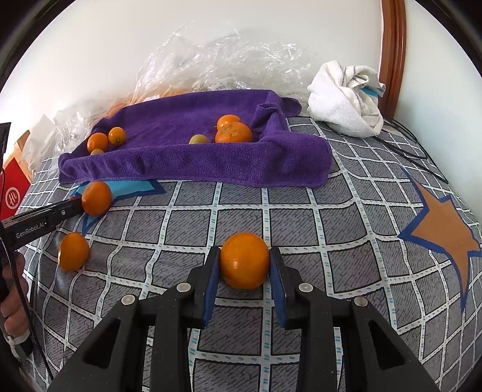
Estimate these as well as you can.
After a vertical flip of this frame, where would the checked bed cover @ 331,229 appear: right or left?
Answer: right
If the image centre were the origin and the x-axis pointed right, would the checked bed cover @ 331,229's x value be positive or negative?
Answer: positive
